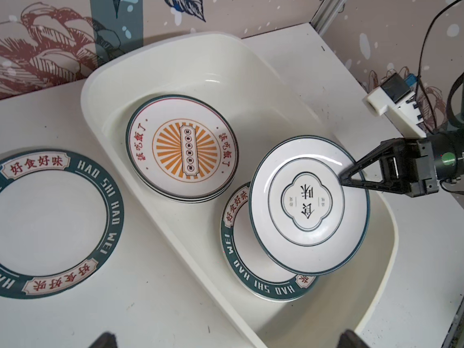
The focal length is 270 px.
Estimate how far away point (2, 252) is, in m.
0.32
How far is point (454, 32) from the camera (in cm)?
60.4
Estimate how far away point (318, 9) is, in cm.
78.6
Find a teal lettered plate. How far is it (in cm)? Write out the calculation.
Location: (37, 214)
Edges: (7, 157), (65, 289)
Span in pixels = sqrt((65 - 7)^2 + (289 - 157)^2) = 144 px
Real span ≈ 17.8 cm
Depth = focal length * real span / span in pixels = 270 * 17.8 / 144 = 33.4 cm
